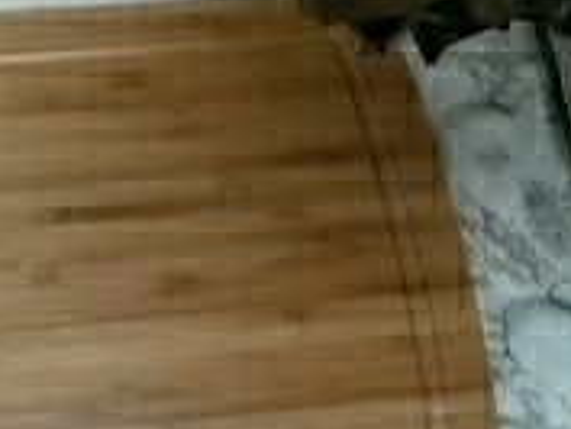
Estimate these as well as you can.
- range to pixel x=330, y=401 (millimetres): 348
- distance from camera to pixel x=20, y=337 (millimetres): 342
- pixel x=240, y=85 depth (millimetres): 382
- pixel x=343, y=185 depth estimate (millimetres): 374
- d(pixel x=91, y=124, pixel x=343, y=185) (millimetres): 97
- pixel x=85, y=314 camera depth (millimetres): 347
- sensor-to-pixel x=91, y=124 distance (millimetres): 370
